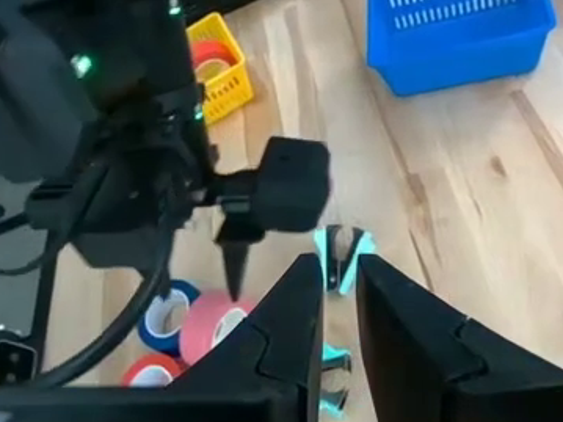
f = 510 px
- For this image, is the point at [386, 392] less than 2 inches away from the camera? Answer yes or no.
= no
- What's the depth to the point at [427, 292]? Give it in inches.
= 3.3
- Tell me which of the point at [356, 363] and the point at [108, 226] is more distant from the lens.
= point at [356, 363]
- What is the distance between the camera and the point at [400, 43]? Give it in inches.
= 20.2
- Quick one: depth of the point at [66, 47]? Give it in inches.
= 7.3
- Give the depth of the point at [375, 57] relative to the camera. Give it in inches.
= 17.8
